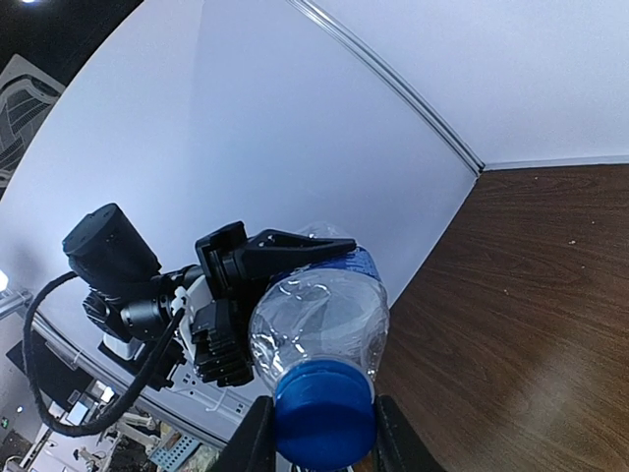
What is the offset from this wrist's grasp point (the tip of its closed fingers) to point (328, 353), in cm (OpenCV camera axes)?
(0.2, -1.2, 2.2)

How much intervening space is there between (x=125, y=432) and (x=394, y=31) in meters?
1.697

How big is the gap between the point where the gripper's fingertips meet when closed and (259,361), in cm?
5.0

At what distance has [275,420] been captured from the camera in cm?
8.2

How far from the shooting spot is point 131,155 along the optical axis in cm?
64.1

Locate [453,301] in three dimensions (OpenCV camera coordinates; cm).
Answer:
(25.5, 12.8, 59.3)

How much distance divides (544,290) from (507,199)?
0.878 ft

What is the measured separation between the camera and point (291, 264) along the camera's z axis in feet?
0.699

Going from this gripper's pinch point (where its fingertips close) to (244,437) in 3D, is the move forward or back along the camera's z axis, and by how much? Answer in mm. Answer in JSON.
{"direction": "back", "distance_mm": 24}

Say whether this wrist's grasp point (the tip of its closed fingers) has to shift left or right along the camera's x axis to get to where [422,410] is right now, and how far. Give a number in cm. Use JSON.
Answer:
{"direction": "right", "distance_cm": 16.7}

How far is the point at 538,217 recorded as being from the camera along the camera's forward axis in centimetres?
52.5

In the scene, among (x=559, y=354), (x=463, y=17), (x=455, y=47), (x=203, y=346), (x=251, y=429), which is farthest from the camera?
(x=455, y=47)

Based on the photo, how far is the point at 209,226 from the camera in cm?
69.8

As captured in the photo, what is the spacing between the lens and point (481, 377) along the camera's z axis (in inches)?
16.91

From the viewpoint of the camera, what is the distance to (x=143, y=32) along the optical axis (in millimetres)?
610

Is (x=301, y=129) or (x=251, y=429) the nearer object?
(x=251, y=429)

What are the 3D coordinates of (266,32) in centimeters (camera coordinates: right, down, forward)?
(-12.4, -47.3, 68.1)

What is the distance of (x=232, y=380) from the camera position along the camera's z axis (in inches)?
5.86

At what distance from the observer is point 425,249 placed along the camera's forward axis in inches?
32.46

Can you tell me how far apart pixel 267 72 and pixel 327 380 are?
74.0cm

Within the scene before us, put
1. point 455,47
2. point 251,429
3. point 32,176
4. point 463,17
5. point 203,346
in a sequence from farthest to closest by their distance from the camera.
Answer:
point 32,176 → point 455,47 → point 463,17 → point 203,346 → point 251,429

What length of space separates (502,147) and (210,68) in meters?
0.699

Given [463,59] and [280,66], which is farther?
[280,66]

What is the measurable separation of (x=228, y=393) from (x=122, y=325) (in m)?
0.304

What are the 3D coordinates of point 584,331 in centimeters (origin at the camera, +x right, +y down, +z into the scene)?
(34.6, 12.8, 32.7)

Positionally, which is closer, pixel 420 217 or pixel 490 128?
pixel 490 128

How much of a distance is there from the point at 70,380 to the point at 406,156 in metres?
1.078
